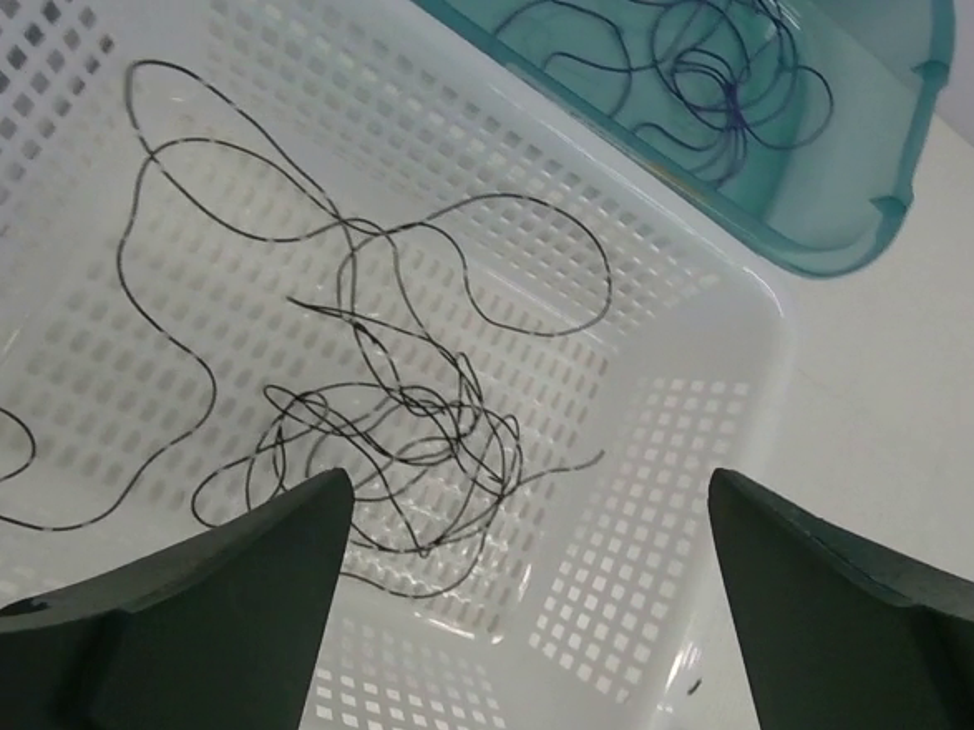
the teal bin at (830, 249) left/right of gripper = right
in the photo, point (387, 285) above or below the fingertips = above
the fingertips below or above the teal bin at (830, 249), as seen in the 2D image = below
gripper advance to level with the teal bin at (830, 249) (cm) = 22.7
